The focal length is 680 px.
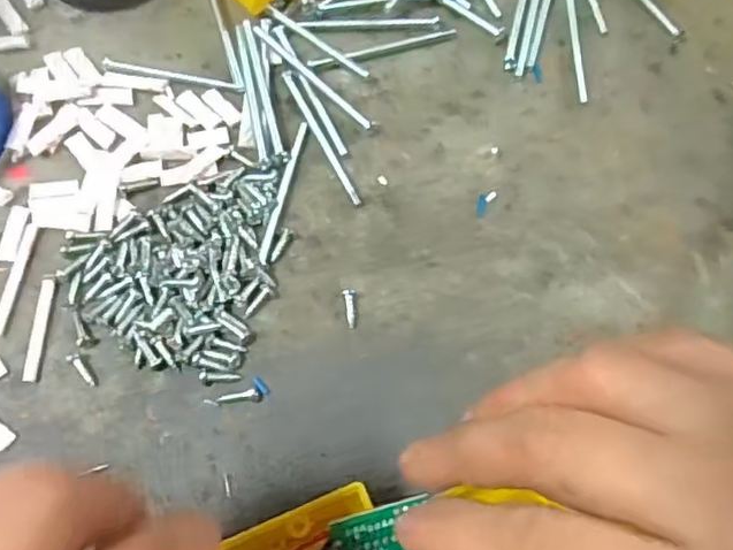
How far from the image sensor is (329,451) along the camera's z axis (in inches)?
8.92

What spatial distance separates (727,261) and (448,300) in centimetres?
10.5

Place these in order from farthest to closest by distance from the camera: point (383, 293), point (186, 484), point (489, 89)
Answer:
point (489, 89), point (383, 293), point (186, 484)

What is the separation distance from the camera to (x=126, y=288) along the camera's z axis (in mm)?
240

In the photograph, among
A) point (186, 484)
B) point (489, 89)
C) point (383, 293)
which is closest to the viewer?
point (186, 484)

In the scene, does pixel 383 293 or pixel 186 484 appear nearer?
pixel 186 484

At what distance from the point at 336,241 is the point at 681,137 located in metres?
0.14

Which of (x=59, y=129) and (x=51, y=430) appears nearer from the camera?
(x=51, y=430)

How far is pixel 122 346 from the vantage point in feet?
0.77

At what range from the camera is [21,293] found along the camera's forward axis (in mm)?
240

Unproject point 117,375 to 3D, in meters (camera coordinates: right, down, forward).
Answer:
(-0.086, 0.035, 0.231)

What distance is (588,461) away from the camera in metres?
0.14

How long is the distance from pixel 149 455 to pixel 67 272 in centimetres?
7.3

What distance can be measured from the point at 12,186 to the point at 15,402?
0.08 metres

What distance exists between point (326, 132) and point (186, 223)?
64mm

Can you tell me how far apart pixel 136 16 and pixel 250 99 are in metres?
0.07

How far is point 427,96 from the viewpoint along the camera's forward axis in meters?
0.27

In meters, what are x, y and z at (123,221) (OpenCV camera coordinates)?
(-0.089, -0.020, 0.248)

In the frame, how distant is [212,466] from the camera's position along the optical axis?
22.3 centimetres

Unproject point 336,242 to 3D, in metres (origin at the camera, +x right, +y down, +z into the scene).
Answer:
(-0.011, -0.012, 0.252)

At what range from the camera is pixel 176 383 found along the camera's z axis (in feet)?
0.76

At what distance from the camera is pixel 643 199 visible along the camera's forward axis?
0.858 feet

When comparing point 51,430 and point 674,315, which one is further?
point 674,315
